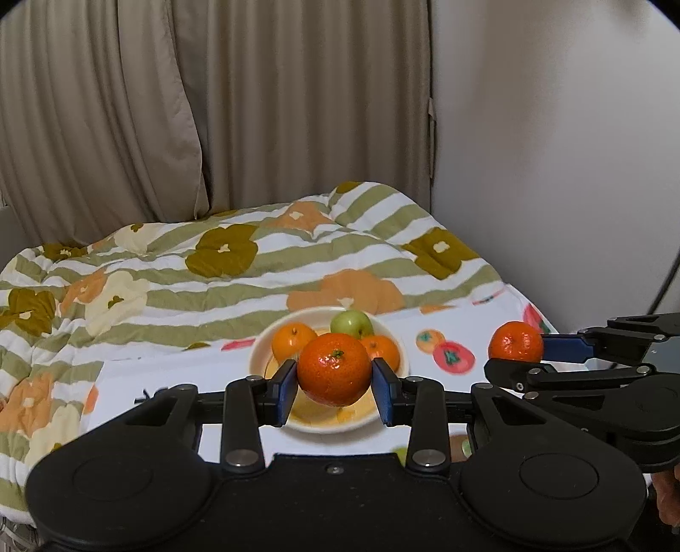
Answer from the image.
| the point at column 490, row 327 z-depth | 453 millimetres |
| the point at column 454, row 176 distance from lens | 1247 millimetres |
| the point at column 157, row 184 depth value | 1094 millimetres |
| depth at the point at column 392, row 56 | 1061 millimetres |
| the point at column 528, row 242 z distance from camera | 913 millimetres |
